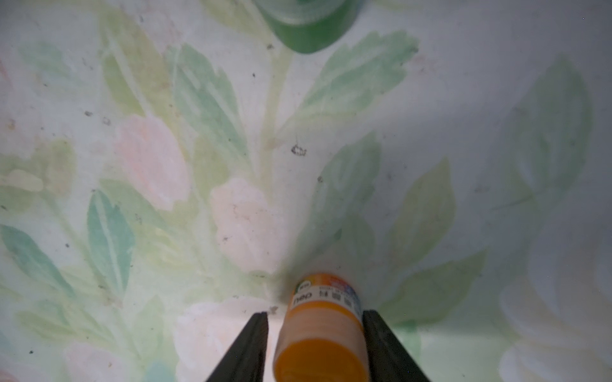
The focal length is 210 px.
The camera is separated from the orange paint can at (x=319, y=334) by 6.9 centimeters.
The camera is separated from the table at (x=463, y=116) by 7.8 centimeters.
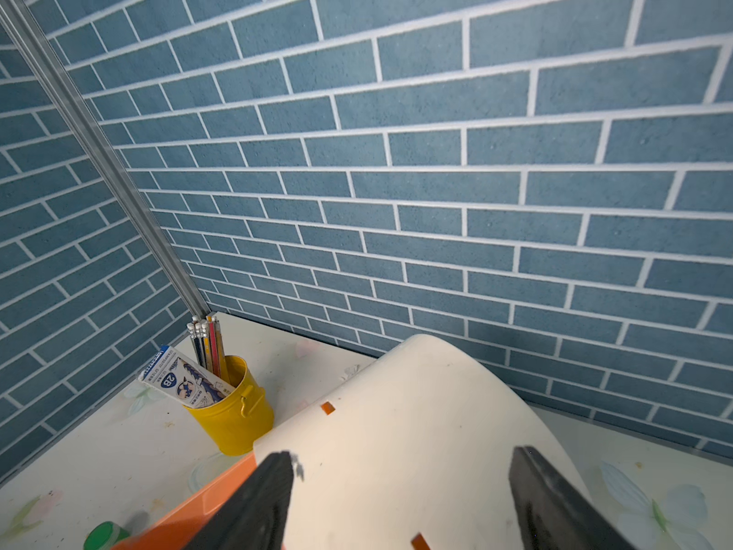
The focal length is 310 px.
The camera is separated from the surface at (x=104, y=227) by 68.8 centimeters.
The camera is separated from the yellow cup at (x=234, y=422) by 46.2 centimeters.
